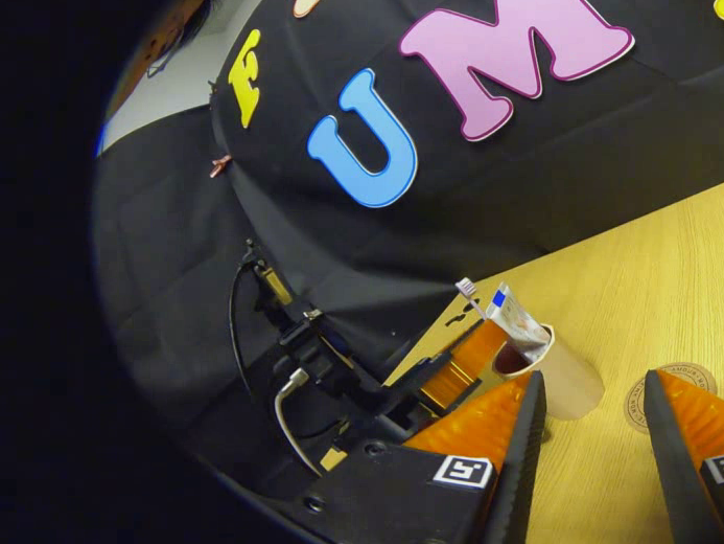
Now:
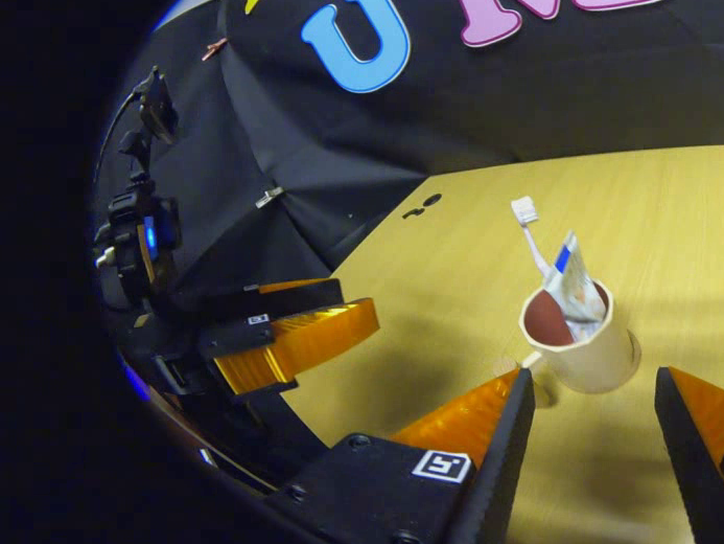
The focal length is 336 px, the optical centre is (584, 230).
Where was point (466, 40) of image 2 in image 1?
[467, 135]
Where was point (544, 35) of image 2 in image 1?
[536, 114]
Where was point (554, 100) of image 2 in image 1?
[564, 179]
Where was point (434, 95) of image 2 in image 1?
[449, 198]
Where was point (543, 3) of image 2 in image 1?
[527, 83]
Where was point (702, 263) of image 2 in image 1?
out of view
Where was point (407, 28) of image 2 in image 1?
[409, 133]
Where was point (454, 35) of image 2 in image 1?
[454, 132]
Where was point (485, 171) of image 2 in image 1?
[517, 266]
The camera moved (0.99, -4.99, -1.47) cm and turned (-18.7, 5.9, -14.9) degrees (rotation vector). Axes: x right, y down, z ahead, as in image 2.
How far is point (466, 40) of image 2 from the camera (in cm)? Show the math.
In image 1: (467, 135)
Lens distortion: too large to triangulate
Depth by eye ≈ 48.2 cm
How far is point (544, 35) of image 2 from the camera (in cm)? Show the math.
In image 1: (536, 114)
Lens distortion: too large to triangulate
Depth by eye ≈ 46.5 cm
